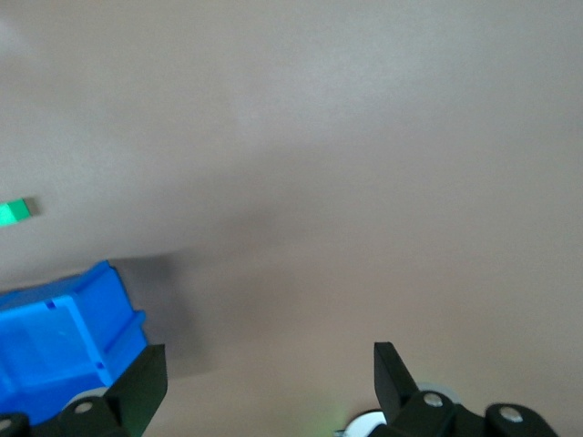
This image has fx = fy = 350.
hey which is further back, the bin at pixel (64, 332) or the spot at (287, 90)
the bin at pixel (64, 332)
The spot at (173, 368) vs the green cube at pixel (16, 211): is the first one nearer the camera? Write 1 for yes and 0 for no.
0
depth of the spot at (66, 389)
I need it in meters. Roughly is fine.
about 0.70 meters
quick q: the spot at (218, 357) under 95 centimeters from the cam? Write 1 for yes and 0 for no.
1
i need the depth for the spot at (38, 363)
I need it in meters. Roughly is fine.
about 0.72 meters
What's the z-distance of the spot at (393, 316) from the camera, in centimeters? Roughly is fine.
about 68 centimeters
